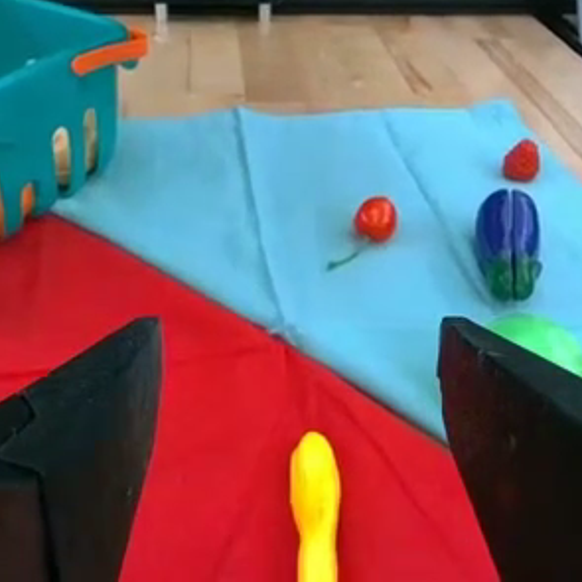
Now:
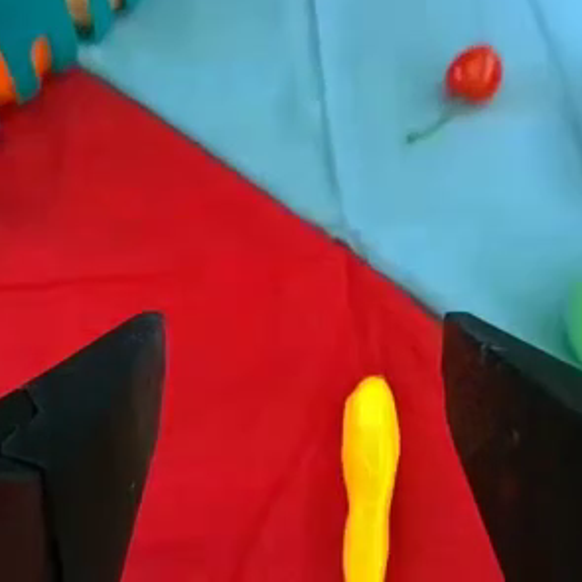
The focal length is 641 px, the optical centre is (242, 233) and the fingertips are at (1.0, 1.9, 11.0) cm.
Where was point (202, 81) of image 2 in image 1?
[160, 220]
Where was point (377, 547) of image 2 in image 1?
[329, 573]
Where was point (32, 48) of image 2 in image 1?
[22, 191]
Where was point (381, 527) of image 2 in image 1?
[331, 557]
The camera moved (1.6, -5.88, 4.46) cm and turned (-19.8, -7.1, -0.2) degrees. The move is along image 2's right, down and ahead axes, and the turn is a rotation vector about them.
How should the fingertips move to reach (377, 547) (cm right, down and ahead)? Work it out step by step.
In image 1: (329, 573)
Lens distortion: small
With the camera's turn undone = (329, 573) rotated by (19.8, 7.1, 0.2) degrees = (397, 329)
Parallax in y = 329 - 547 = -218 px
Pixels from centre = 329 - 233 = 96 px
Depth = (focal length * move down - pixels from centre * move ahead) / parallax = (641 * (-5.88) - 96 * 4.46) / (-218) = (-3769.08 - 428.16) / (-218) = -4197.24 / (-218) = 19.3 cm
Right of the camera = (x - centre x) * depth / focal length = (377 - 242) * 19.3 / 641 = 4.1 cm
Down from the camera = (y - centre y) * depth / focal length = (547 - 233) * 19.3 / 641 = 9.5 cm
From the fingertips = (right, down, depth) - fingertips = (4.1, 9.5, 19.3) - (1.0, 1.9, 11.0) = (3.1, 7.6, 8.3) cm
Between the fingers? no
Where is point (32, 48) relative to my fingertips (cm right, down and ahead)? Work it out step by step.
In image 1: (22, 191)
Lens distortion: small
With the camera's turn undone = (22, 191) rotated by (19.8, 7.1, 0.2) degrees = (94, -41)
Parallax in y = -41 - 48 = -89 px
Pixels from centre = -41 - 233 = -274 px
Depth = (focal length * move down - pixels from centre * move ahead) / parallax = (641 * (-5.88) - (-274) * 4.46) / (-89) = (-3769.08 - (-1222.04)) / (-89) = -2547.04 / (-89) = 28.6 cm
Right of the camera = (x - centre x) * depth / focal length = (32 - 242) * 28.6 / 641 = -9.4 cm
Down from the camera = (y - centre y) * depth / focal length = (48 - 233) * 28.6 / 641 = -8.3 cm
From the fingertips = (right, down, depth) - fingertips = (-9.4, -8.3, 28.6) - (1.0, 1.9, 11.0) = (-10.4, -10.2, 17.6) cm
Between the fingers? no
